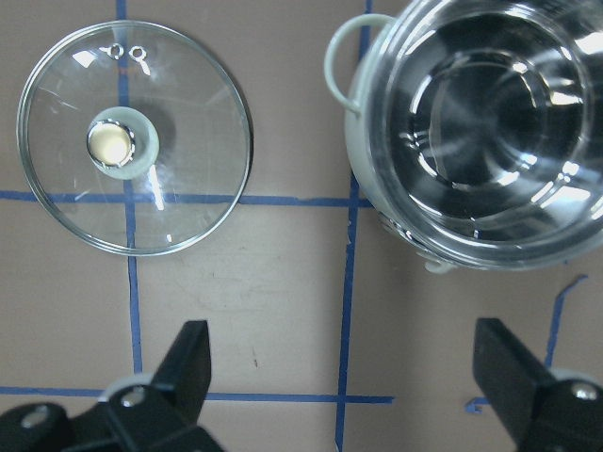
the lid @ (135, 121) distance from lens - 0.408 metres
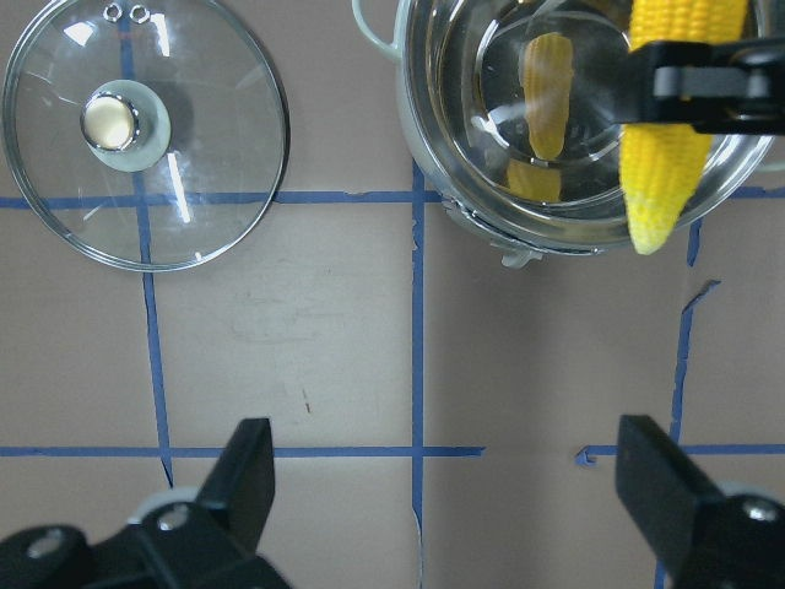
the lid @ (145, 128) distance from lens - 0.436 metres
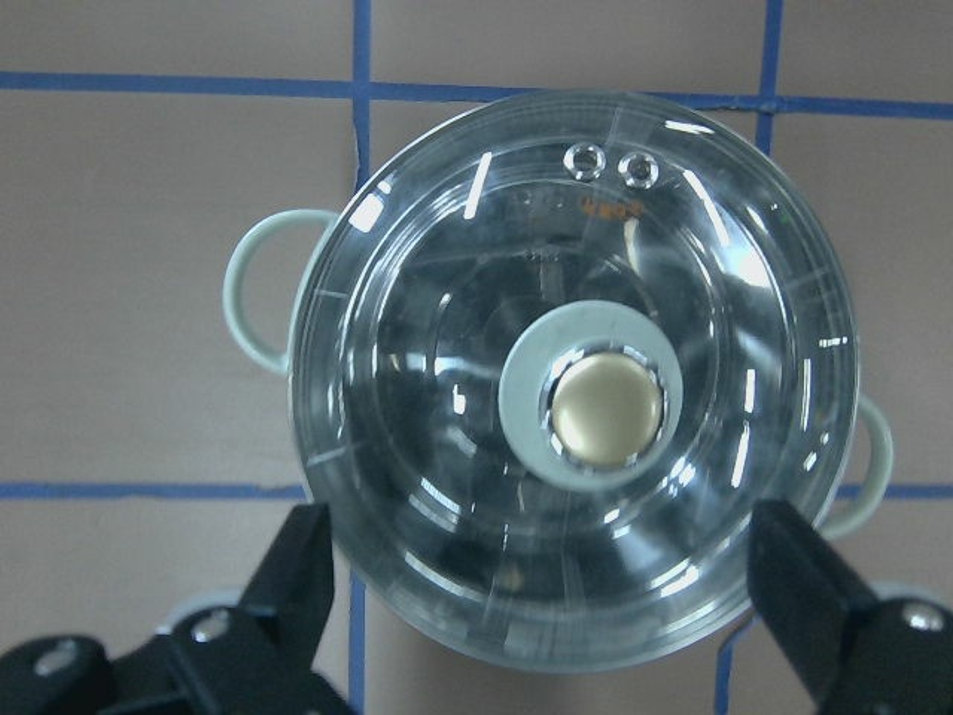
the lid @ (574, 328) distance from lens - 0.249 metres
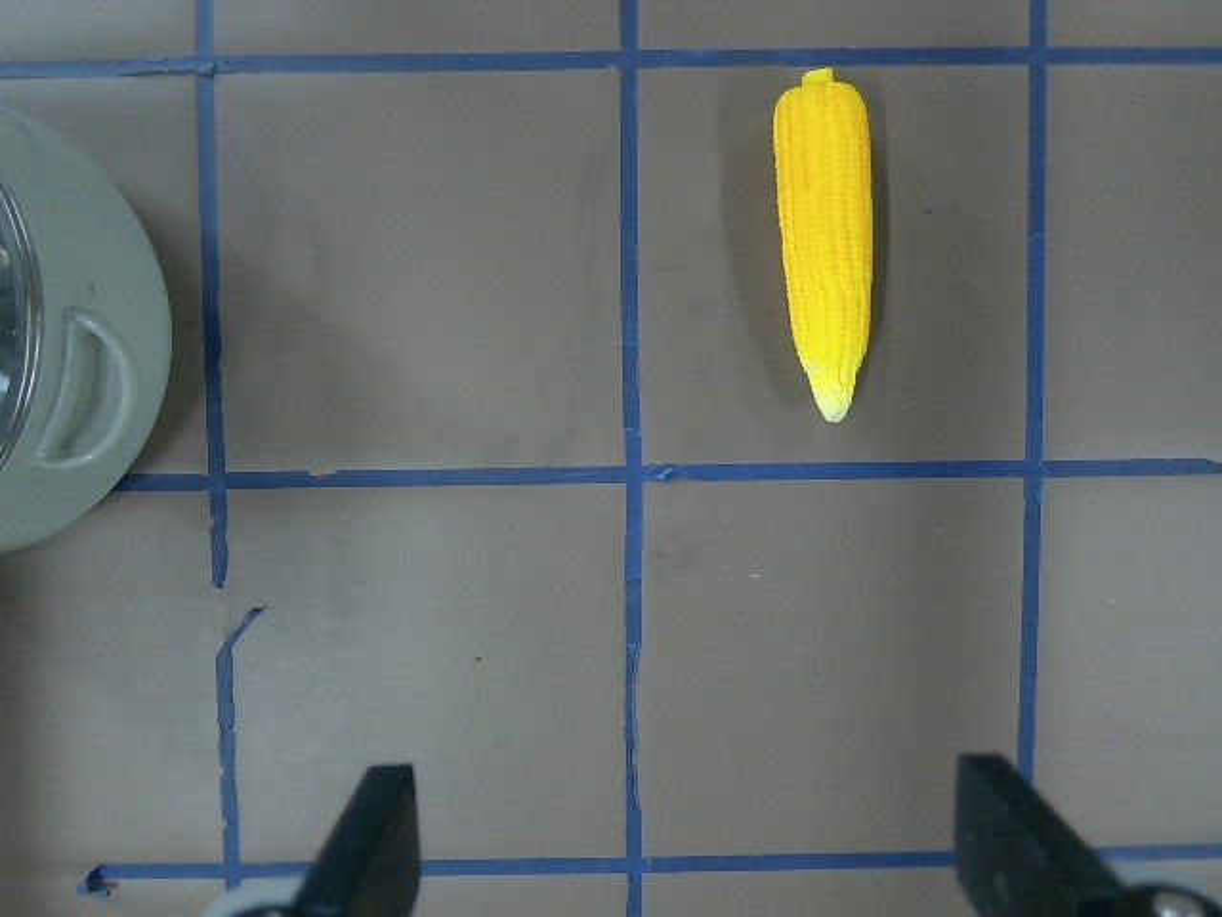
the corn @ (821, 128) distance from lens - 0.472 metres
